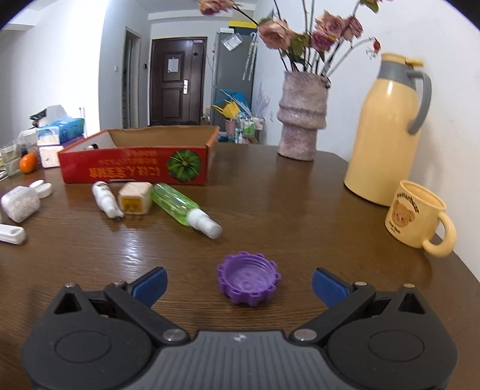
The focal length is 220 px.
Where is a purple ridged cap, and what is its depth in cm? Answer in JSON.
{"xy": [249, 278], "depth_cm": 19.3}
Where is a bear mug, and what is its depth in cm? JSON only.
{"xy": [415, 214], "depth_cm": 25.6}
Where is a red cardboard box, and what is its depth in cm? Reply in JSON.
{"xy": [170, 154], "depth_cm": 35.4}
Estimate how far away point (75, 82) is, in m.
1.867
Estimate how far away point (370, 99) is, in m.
0.343
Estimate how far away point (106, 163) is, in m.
0.354
